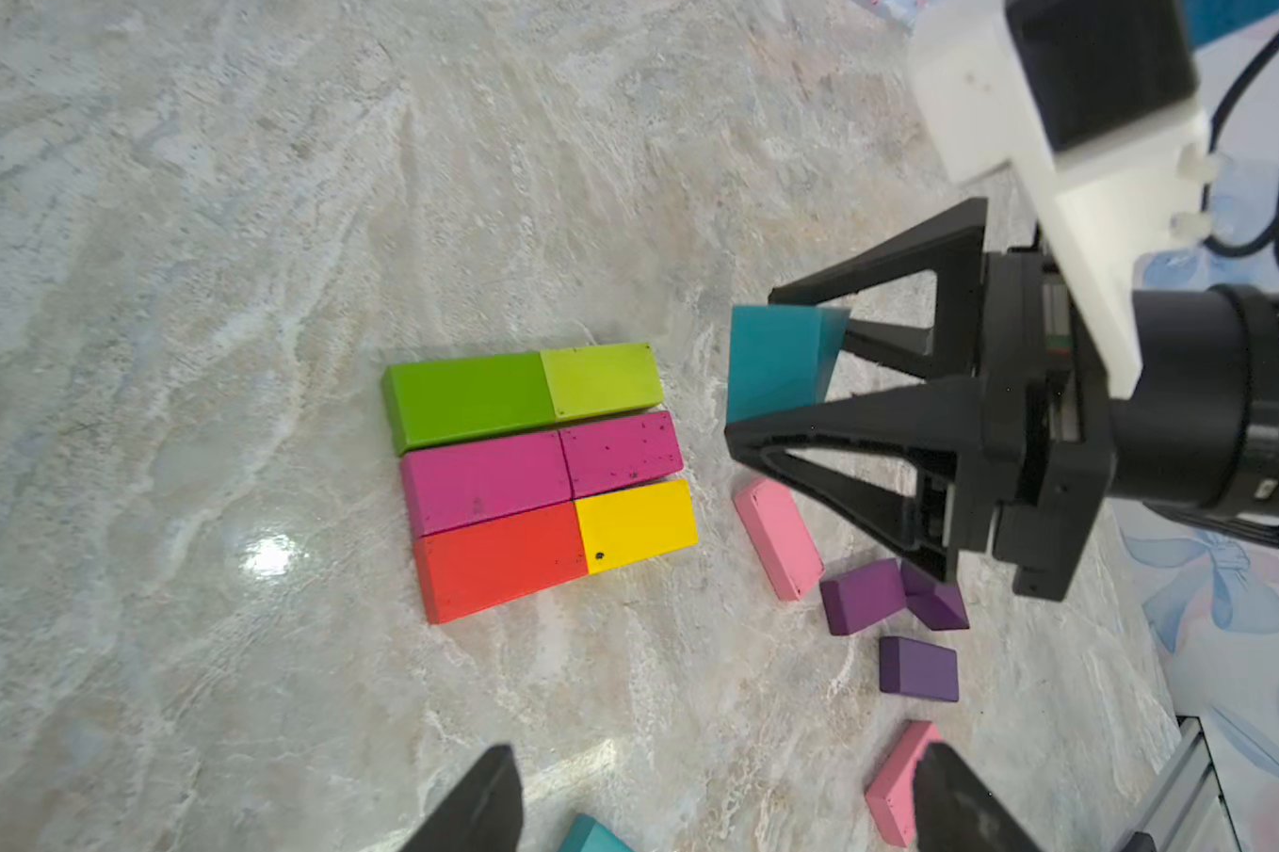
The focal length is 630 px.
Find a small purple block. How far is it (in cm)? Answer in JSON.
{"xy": [914, 664], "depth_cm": 37.6}
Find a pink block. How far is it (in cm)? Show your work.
Location: (764, 503)
Endpoints: (754, 482), (806, 591)
Apparent size = √((806 - 754)² + (591 - 482)²) = 121 px
Real size ≈ 6.1 cm
Depth = focal length · real size / apparent size = 630 · 6.1 / 121 = 31.8 cm
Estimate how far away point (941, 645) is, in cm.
39.6
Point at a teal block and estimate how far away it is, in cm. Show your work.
Location: (782, 338)
Endpoints: (730, 362), (833, 367)
Apparent size = √((833 - 730)² + (367 - 362)²) = 103 px
Real size ≈ 3.3 cm
Depth = focal length · real size / apparent size = 630 · 3.3 / 103 = 20.2 cm
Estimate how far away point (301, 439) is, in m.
0.222
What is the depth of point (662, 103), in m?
0.385
